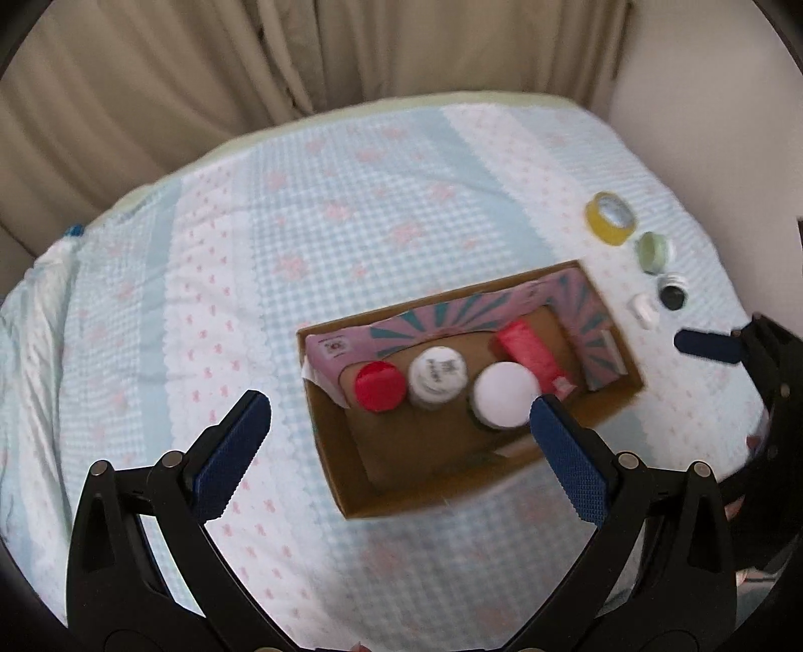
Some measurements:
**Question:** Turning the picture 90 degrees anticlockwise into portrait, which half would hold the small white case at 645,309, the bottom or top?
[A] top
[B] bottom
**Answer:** [A] top

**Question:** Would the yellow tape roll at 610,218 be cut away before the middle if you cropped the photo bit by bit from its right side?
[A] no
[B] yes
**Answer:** [B] yes

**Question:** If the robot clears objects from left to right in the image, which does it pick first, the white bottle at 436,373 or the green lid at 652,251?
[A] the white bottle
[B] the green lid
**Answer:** [A] the white bottle

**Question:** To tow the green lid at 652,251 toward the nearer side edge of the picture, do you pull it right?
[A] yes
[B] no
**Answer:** [A] yes

